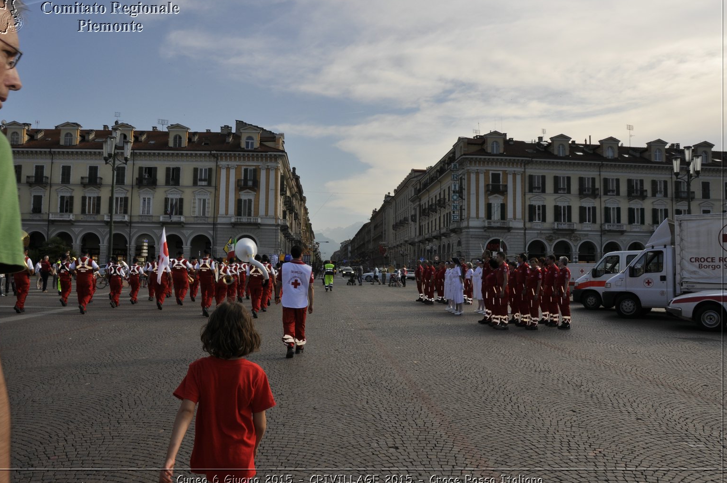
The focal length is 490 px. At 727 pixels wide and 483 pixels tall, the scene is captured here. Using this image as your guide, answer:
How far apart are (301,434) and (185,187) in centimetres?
5157

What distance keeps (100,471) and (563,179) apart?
59.2m

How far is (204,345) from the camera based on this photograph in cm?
262

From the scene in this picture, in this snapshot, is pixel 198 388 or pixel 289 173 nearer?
pixel 198 388

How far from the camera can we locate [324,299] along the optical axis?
2419 cm

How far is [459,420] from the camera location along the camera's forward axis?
495cm

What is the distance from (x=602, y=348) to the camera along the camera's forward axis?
964 centimetres

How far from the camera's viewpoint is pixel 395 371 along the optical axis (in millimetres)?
7228

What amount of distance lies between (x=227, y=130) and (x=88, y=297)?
46.1 m

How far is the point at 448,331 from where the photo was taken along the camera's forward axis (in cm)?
1218

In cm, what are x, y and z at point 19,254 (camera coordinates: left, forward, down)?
(58, 82, 2)

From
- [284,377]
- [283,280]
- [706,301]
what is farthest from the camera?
[706,301]

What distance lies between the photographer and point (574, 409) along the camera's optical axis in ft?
17.8

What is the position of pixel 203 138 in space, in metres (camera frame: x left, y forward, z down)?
(18.29, 56.20, -11.81)

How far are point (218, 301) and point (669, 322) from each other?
1372 cm

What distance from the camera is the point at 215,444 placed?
251cm

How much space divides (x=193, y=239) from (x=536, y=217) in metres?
37.7

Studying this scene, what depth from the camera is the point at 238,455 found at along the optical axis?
252 centimetres

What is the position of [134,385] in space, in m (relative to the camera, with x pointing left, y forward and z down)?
(2.85, 6.14, 1.79)

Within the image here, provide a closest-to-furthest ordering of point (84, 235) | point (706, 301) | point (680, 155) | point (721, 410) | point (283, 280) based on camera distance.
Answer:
point (721, 410) → point (283, 280) → point (706, 301) → point (84, 235) → point (680, 155)

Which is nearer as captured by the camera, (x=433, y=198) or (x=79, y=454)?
(x=79, y=454)

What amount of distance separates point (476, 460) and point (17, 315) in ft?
47.3
